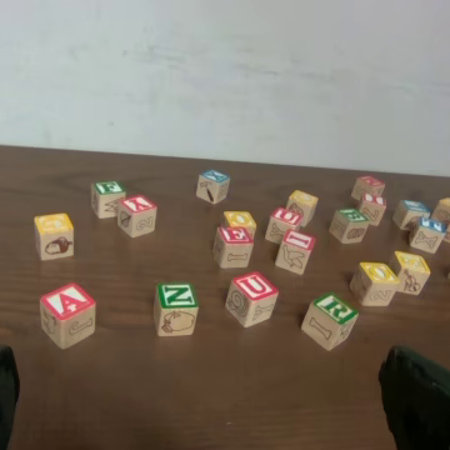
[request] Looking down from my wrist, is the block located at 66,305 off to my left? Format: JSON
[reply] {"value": true}
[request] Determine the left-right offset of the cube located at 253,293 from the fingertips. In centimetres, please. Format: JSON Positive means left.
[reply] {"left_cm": -4.6}
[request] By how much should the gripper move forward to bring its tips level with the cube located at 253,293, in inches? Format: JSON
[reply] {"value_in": 8.0}
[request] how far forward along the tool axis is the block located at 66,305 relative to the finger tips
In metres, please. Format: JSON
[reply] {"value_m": 0.164}
